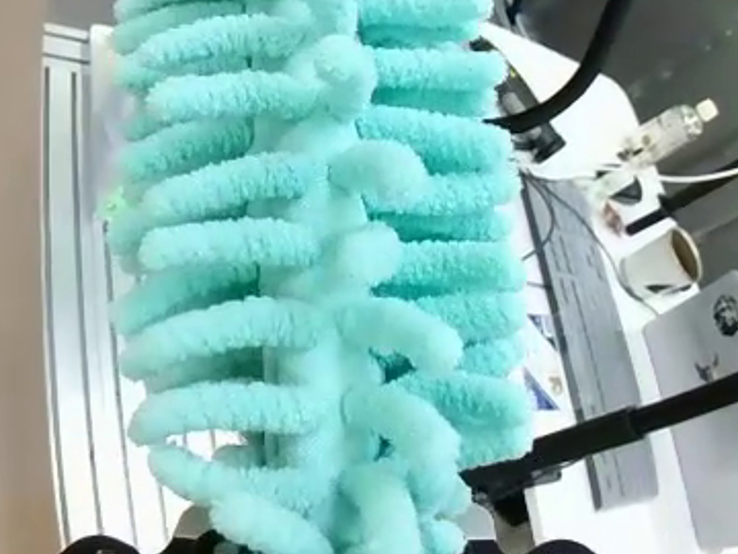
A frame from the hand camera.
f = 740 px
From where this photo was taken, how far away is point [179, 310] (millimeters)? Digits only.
99
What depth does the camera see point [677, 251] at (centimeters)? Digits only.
107.7
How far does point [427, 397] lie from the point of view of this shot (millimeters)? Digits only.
102
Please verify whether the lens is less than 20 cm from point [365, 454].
Yes
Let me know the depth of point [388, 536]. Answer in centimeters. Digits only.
8.7
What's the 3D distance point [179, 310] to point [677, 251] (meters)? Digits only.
1.100
